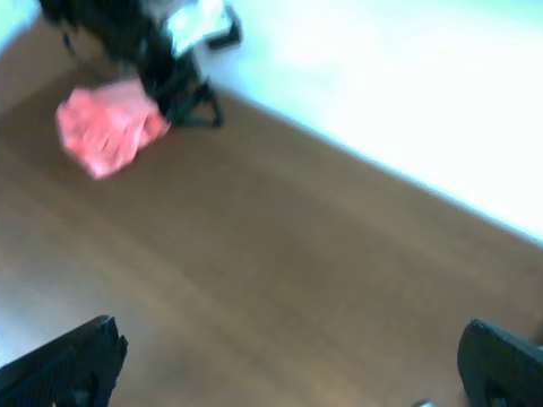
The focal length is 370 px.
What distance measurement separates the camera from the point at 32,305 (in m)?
0.626

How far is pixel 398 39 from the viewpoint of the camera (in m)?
0.571

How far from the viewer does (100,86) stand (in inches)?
37.12

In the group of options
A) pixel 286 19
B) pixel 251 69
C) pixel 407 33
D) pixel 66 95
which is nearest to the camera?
pixel 407 33

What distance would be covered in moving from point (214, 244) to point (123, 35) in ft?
1.306

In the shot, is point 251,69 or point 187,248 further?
point 251,69

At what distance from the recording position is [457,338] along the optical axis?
0.571 metres

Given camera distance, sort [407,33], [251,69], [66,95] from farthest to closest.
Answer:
[66,95] > [251,69] > [407,33]

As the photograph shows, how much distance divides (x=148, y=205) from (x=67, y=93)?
1.420 ft

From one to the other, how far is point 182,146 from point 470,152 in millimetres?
580

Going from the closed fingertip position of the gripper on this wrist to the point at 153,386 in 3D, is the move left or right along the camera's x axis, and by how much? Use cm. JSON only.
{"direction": "left", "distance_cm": 17.9}

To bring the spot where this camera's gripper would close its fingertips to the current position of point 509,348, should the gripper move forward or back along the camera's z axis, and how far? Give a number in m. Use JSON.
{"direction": "back", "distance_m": 0.022}

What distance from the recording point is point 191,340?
585 millimetres

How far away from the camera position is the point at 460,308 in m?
0.600

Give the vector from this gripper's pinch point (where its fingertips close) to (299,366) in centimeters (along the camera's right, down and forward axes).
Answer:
(3.8, 21.5, 46.3)

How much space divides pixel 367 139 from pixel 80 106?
608mm

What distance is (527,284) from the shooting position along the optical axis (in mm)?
619

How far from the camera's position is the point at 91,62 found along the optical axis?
100.2 centimetres

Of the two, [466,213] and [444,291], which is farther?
[466,213]

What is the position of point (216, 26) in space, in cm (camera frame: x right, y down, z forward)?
(-6.1, -19.8, 41.2)

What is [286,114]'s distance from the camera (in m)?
0.863

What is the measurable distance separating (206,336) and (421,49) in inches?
22.27

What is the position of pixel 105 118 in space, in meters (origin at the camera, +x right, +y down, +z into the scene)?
(-0.348, -0.180, 0.787)

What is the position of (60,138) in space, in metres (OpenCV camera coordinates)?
(-0.474, -0.146, 0.845)

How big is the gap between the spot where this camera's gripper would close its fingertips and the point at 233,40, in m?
0.411

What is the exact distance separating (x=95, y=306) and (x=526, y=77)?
0.748 m

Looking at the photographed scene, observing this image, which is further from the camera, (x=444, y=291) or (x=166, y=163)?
(x=166, y=163)
